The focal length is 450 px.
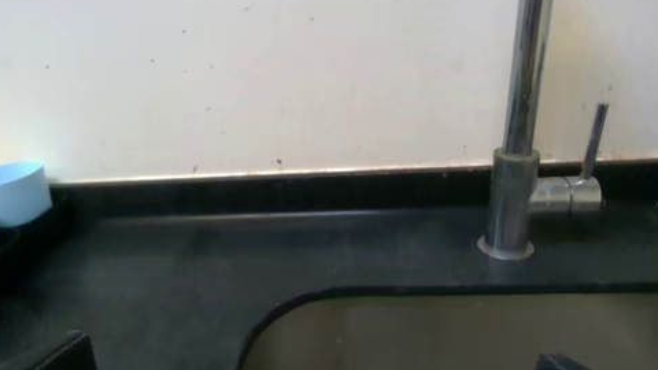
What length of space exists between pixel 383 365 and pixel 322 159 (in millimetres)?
227

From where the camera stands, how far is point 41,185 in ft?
1.59

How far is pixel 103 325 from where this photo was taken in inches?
14.53

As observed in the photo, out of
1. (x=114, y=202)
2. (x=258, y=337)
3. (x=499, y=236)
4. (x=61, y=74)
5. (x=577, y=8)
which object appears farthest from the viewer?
(x=114, y=202)

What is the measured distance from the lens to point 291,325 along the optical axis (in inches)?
15.04

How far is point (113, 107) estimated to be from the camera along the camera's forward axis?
0.50 m

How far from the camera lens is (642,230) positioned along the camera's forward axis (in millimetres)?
450

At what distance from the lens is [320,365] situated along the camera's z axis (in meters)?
0.41

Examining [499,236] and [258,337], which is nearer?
[258,337]

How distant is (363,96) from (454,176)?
131mm

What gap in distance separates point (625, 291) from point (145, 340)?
0.40 meters

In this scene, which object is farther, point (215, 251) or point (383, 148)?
point (383, 148)

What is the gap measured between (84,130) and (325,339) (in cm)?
36.4

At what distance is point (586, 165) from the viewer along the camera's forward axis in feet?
1.31

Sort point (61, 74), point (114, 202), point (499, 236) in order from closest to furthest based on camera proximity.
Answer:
point (499, 236)
point (61, 74)
point (114, 202)

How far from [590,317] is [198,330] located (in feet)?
1.10

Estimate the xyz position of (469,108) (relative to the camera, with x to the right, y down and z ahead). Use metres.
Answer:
(0.146, -0.079, 0.481)

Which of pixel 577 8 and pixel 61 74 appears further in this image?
pixel 61 74

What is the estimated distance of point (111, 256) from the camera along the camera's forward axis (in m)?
0.47

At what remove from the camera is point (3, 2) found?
0.46 metres

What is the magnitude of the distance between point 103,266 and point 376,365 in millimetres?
297

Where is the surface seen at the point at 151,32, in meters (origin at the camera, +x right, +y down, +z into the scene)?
(-0.186, -0.159, 0.469)

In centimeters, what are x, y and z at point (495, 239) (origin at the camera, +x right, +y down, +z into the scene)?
(15.4, 5.1, 42.1)
